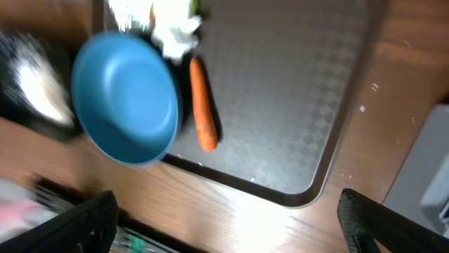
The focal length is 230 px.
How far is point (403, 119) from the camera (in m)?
0.263
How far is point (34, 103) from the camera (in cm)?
50.1
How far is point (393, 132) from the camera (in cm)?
26.9
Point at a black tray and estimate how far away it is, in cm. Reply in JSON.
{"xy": [284, 49], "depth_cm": 28.8}
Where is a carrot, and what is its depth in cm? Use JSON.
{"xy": [206, 132], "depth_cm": 33.0}
